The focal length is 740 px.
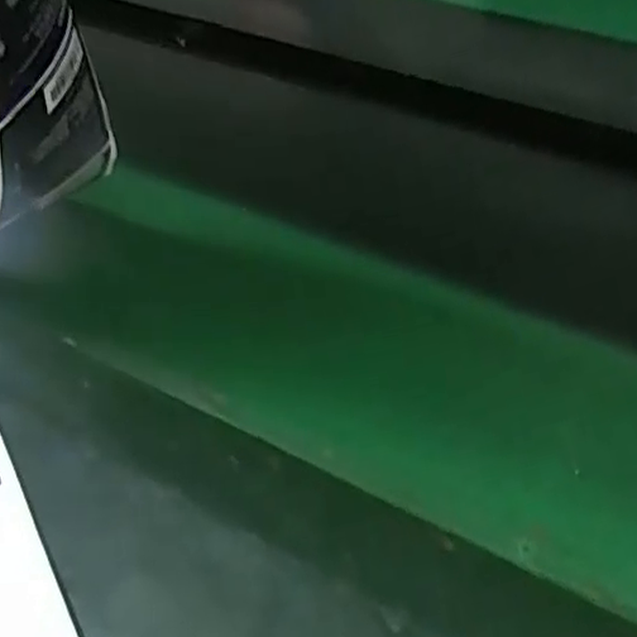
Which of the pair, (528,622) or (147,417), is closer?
(528,622)

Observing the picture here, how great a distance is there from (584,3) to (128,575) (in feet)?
2.435

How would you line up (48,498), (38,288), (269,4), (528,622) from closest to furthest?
(528,622)
(48,498)
(38,288)
(269,4)

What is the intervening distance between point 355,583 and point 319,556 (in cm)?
1.8

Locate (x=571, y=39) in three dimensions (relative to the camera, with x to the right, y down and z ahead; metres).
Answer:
(0.249, -0.274, 0.680)

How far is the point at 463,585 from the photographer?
0.287 m

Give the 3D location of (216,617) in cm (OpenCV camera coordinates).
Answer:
(-3.4, 10.5, 28.8)

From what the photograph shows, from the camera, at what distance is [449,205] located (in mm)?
566

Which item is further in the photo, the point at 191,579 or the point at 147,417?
the point at 147,417

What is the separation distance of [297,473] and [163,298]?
0.501ft

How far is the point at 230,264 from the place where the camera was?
45.4cm

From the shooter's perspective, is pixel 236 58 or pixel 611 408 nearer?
pixel 611 408

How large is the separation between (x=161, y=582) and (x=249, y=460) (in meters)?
0.059

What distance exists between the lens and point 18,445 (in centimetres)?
34.9

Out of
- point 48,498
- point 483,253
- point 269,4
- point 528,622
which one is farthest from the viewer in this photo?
point 269,4

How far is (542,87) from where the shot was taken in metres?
0.735

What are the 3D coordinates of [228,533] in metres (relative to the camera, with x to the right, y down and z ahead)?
(-0.033, 0.083, 0.311)

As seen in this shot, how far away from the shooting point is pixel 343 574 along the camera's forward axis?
292mm

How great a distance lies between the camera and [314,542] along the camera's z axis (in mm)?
305

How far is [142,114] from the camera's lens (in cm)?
86.6

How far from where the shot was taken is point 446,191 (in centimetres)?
56.6

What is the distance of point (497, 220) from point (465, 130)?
74 mm

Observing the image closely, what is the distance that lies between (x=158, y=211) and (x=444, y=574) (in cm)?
29.1
